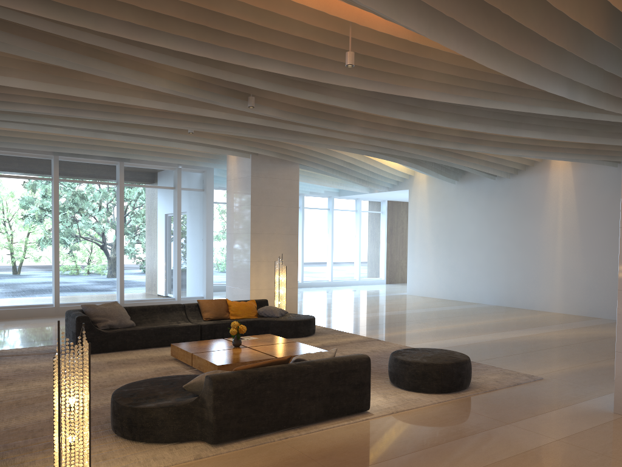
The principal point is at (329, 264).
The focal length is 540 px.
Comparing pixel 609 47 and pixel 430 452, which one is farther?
pixel 609 47

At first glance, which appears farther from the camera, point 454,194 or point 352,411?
point 454,194

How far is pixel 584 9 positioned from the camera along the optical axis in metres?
5.05

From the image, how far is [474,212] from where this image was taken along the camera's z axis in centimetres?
1573

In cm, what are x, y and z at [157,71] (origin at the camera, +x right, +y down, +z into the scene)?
(-200, -224, 625)

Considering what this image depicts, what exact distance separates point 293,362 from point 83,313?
15.7 feet

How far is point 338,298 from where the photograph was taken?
16356 mm

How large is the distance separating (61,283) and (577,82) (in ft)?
35.8

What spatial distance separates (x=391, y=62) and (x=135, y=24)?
2836mm

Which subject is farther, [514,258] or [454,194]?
[454,194]

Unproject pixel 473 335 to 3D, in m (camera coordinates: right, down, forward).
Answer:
(2.69, 1.32, 10.06)

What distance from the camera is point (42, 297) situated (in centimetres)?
1190

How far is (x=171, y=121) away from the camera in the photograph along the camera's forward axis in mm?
8477

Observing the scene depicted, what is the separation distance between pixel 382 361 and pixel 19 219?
8.72 m

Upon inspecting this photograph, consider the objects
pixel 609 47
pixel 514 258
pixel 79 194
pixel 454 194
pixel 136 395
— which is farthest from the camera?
pixel 454 194

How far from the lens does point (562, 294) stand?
13.5 metres

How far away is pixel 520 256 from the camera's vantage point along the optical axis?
14.5 metres

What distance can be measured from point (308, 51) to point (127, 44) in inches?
70.6

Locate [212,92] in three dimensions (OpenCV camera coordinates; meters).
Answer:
(-1.51, -2.22, 6.95)

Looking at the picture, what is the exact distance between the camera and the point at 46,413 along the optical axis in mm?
5152

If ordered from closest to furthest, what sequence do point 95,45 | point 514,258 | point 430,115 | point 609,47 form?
point 95,45, point 609,47, point 430,115, point 514,258

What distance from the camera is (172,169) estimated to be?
1341 cm

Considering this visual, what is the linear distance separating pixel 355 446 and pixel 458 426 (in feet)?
3.64
